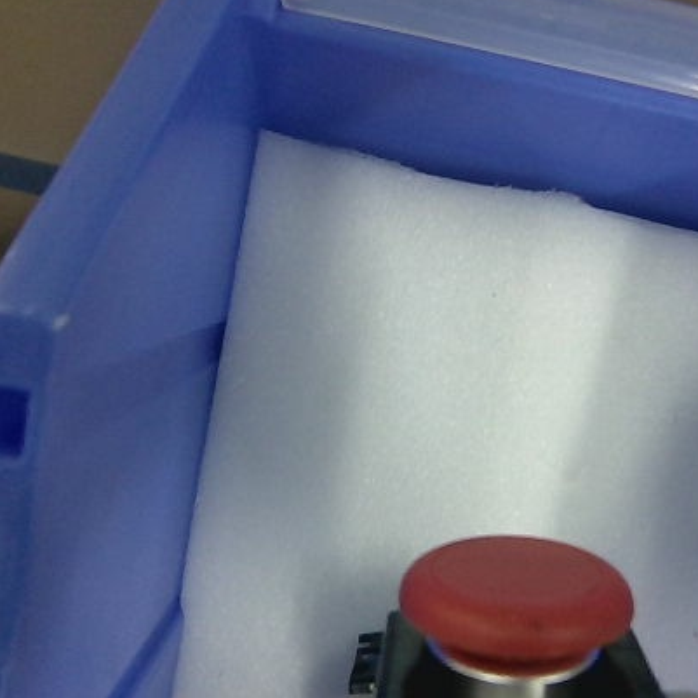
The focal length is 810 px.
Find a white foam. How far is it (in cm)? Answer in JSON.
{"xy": [460, 359], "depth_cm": 23.1}
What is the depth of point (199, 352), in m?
0.20
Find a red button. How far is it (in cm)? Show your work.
Position in the image: (509, 603)
Edge pixels: (401, 605), (632, 605)
Apparent span = 632 − 401 = 231 px
Actual span ≈ 3.9 cm
Distance = focal length × actual span / apparent span = 810 × 3.9 / 231 = 13.7 cm
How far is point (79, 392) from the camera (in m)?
0.13
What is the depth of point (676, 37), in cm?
19.3
